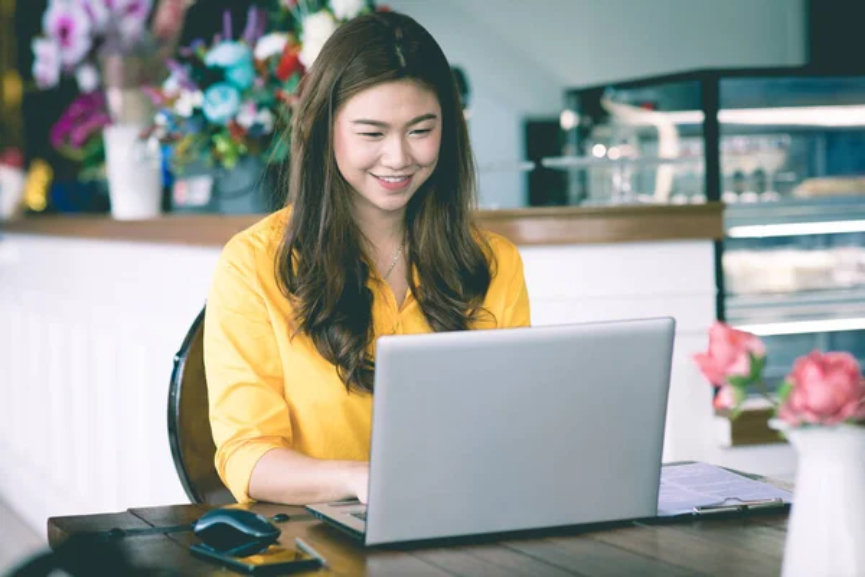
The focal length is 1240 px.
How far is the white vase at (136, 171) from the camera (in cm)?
371.7
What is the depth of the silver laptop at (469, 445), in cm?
126.0
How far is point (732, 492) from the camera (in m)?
1.529
